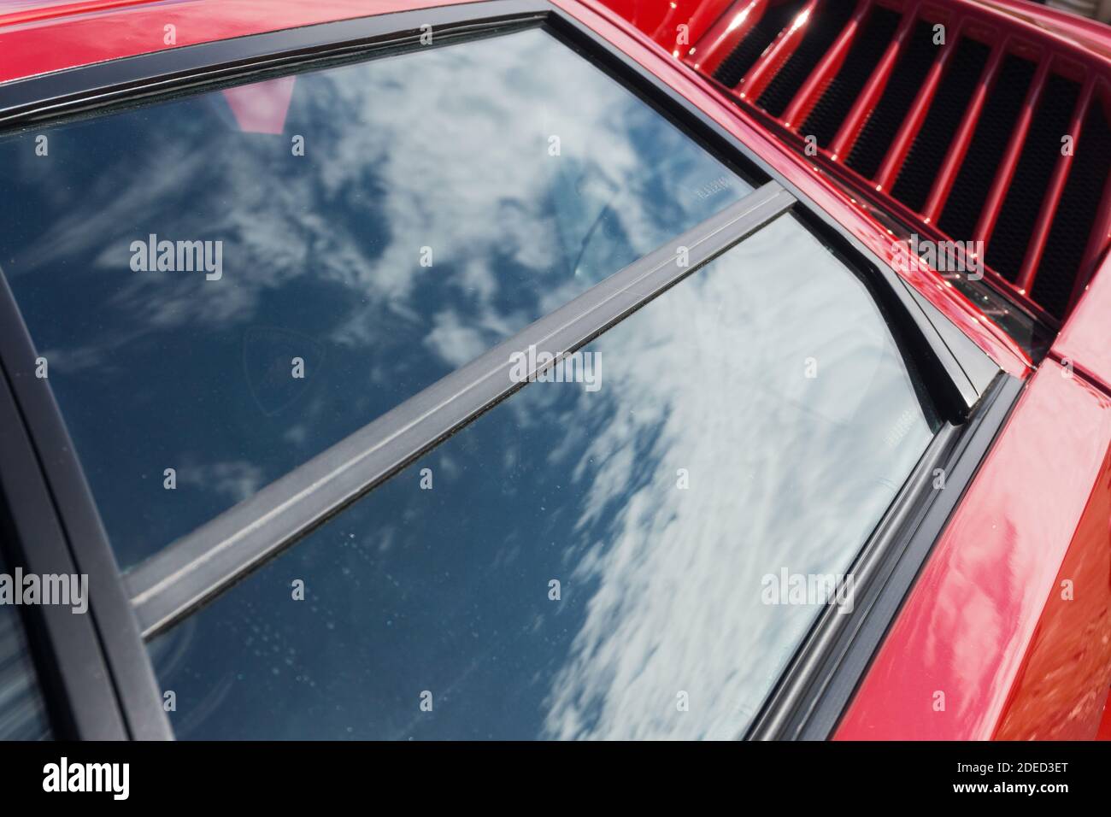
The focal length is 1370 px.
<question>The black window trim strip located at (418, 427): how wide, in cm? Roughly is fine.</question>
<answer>4 cm</answer>
